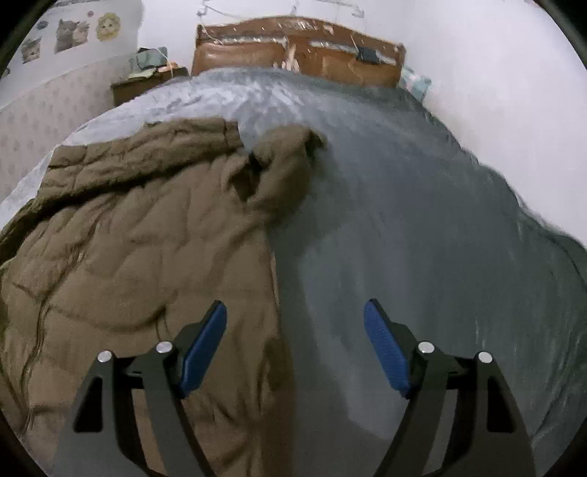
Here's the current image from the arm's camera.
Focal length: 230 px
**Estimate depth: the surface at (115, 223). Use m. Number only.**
0.22

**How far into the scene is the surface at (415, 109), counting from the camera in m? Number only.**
1.11

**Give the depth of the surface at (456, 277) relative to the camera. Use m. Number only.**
0.28

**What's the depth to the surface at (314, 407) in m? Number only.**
0.17

